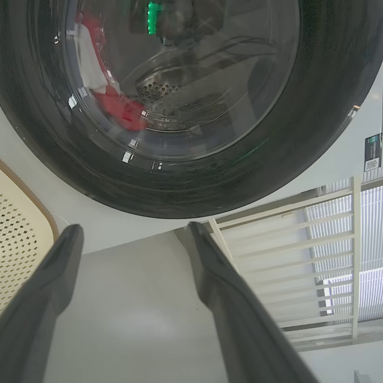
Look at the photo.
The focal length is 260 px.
Estimate the camera's range to the drum @ column 169, row 96.
1) 220 mm 2) 406 mm
Answer:
2) 406 mm
How far apart are the drum @ column 169, row 96 and the spot at column 363, row 247 in real space, point to point?
1) 7485 mm 2) 4464 mm 3) 2663 mm 4) 1588 mm
Answer:
4) 1588 mm
Depth estimate for the spot at column 363, row 247, please.
1) 446 mm 2) 1591 mm 3) 842 mm
Answer:
2) 1591 mm
is the camera less than 900 mm away from the spot at column 236, row 73
1) Yes 2) No
Answer:
1) Yes
How far is the spot at column 262, row 214 to the spot at column 285, row 239?
1) 127 mm 2) 71 mm 3) 229 mm
Answer:
3) 229 mm
Order the spot at column 53, row 53 and the spot at column 363, row 352 by distance to the camera: which is closest?
1) the spot at column 363, row 352 2) the spot at column 53, row 53
Answer:
2) the spot at column 53, row 53
From where this photo was taken, how far away is the spot at column 313, row 67?
1) 327 mm 2) 187 mm
Answer:
1) 327 mm
I'd like to know the distance between the spot at column 363, row 352 and the spot at column 313, row 67.
1) 4520 mm 2) 2572 mm
Answer:
2) 2572 mm
